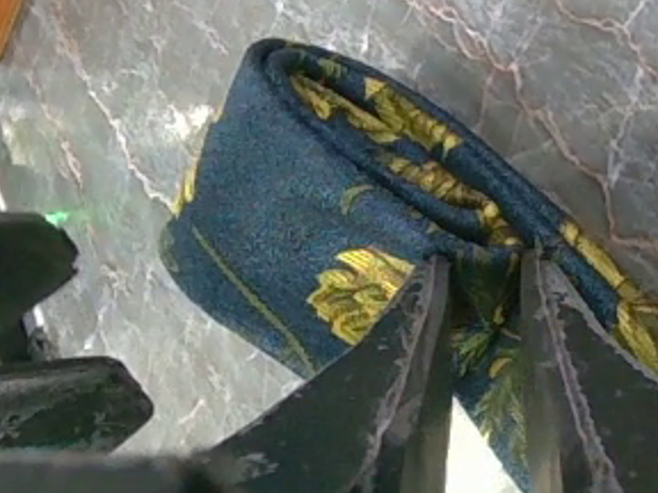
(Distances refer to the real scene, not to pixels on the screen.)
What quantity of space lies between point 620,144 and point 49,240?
0.092 m

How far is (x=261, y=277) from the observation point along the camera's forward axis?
0.160 meters

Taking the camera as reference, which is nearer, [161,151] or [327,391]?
[327,391]

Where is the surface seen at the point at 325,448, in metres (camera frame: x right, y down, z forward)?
(0.000, 0.016, 0.083)

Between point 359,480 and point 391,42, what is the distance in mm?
121

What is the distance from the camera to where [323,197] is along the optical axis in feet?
0.496

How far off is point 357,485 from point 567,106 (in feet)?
0.311

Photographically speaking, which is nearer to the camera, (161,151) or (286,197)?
(286,197)

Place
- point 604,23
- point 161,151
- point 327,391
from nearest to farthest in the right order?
point 327,391 → point 604,23 → point 161,151

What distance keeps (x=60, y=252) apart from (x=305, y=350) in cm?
4.4

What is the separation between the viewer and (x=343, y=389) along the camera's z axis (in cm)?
9.8

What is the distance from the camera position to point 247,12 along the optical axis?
0.712 ft

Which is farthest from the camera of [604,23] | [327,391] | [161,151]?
[161,151]

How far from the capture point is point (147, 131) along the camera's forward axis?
25.6 cm

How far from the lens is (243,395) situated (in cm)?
23.1

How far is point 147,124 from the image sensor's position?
0.840 ft

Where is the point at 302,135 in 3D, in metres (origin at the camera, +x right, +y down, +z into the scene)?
(-0.003, -0.017, 0.151)

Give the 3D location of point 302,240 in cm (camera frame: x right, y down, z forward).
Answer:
(-0.3, -0.1, 15.5)

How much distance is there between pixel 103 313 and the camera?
11.13 inches

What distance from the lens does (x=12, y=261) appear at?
6.57 inches

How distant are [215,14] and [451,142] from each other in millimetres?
90

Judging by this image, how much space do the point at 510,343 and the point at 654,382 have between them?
5.3 centimetres
